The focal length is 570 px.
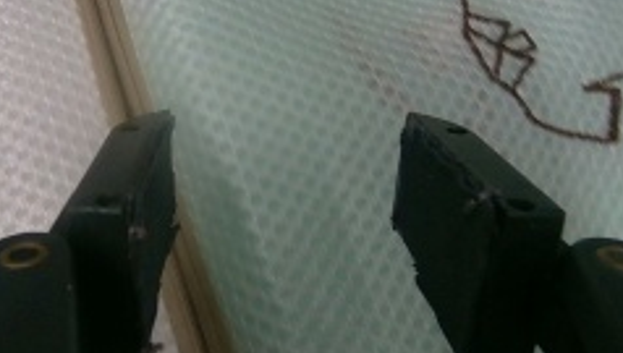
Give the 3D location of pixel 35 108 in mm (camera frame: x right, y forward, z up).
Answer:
(-74, 143, 18)

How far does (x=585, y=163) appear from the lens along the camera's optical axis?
0.514 feet

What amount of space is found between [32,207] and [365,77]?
0.092 metres

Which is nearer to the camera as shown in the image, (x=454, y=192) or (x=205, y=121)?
(x=454, y=192)

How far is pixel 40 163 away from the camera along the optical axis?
14.0cm

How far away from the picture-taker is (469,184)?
3.28 inches

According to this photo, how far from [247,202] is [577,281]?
0.084 meters

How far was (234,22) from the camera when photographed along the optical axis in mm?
155

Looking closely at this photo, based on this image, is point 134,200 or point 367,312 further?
point 367,312

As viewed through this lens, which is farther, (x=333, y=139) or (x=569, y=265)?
(x=333, y=139)

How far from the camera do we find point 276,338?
0.135m

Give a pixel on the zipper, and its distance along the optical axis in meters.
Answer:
(95, 16), 0.151 meters

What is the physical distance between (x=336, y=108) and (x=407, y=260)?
4.3 cm

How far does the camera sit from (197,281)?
0.135 m

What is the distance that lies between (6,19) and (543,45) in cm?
14.7

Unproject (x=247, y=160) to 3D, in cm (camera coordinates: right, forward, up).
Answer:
(-1.6, 14.3, 0.4)

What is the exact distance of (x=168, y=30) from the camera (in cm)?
15.0

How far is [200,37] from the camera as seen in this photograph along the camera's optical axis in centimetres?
15.1
